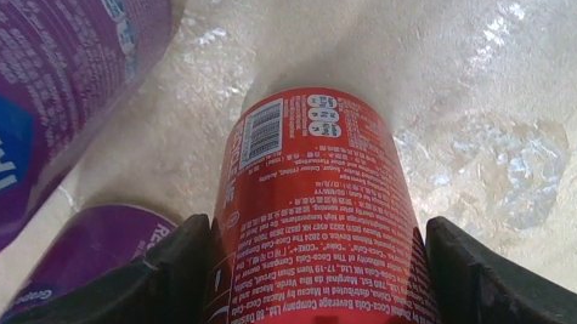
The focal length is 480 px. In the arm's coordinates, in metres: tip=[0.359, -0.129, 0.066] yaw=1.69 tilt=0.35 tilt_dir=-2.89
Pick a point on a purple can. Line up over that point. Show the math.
Purple can: at (107, 236)
Going straight down, the gripper lands at: (323, 226)
Gap right in the picture ≈ -0.091 m
Gap up in the picture ≈ -0.030 m
Picture right, in the arm's axes = (cos(yaw), sin(yaw)) = (cos(1.69), sin(1.69)) = (-0.119, 0.993)
Picture up, in the arm's axes = (-sin(yaw), cos(yaw)) = (-0.993, -0.119)
Move = gap right × picture right + gap up × picture up = -0.091 × (-0.119, 0.993) + (-0.030) × (-0.993, -0.119) = (0.041, -0.087) m
Target = tip + move = (0.359, -0.129) + (0.041, -0.087) = (0.400, -0.216) m
Length of the move = √(0.041² + (-0.087)²) = 0.096 m
Lined up to begin with (within 0.02 m)? 0.096 ≥ 0.02, so no
